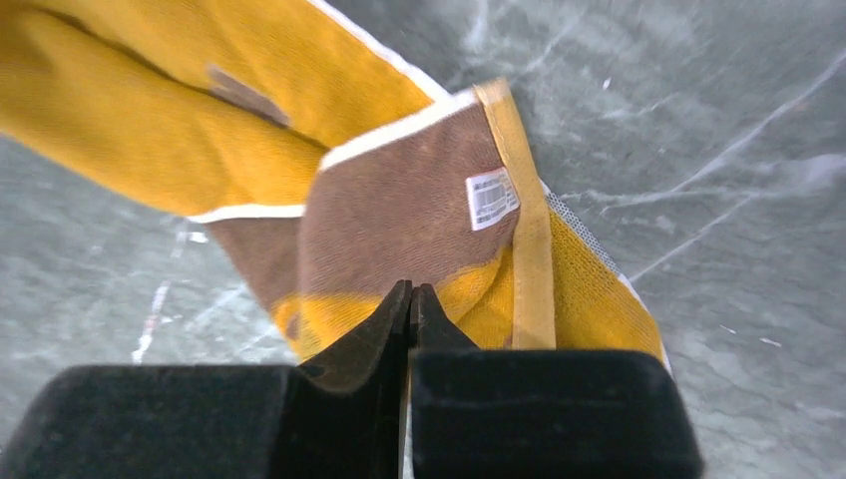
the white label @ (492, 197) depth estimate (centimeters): 17.9
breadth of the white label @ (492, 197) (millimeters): 20
